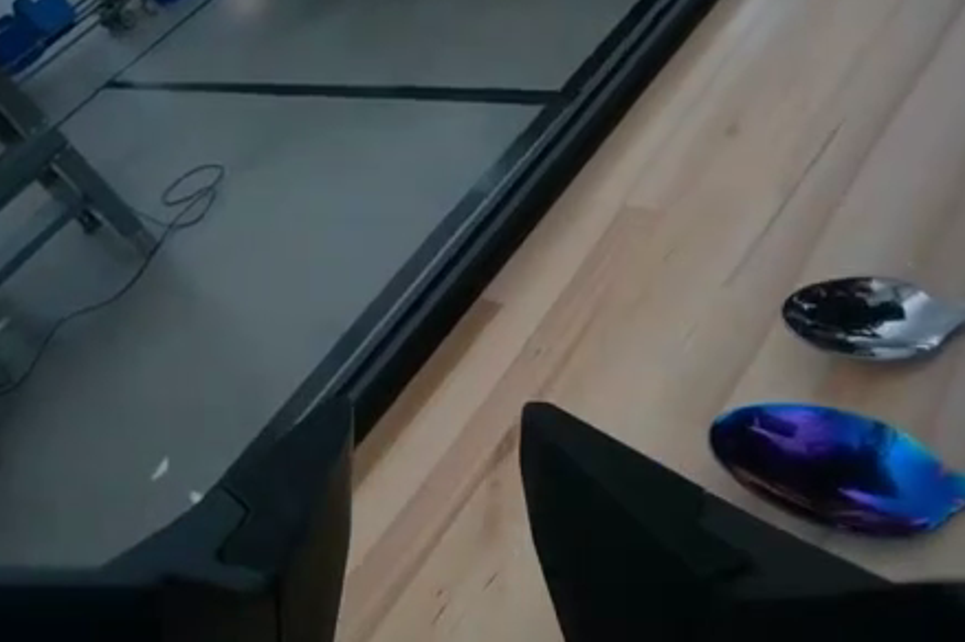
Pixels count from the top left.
### From the point of view of a person staring straight into this camera, is the silver spoon seen at (875,315) toward their left or right?
left

### Reading the camera's view from left to right, is the gripper reached after the iridescent spoon seen at (843,467)?
no

### If each object's y is its pixel distance from the top edge of the image, which is farther from zero, the iridescent spoon seen at (843,467) or the silver spoon seen at (875,315)?
the iridescent spoon

### If you covered the right half of this photo with your hand, would most of the iridescent spoon seen at (843,467) still be visible?
no

### In pixel coordinates with the origin at the top-left and y increasing downward, which has the smaller y value: the iridescent spoon seen at (843,467) or the silver spoon seen at (875,315)?
the silver spoon

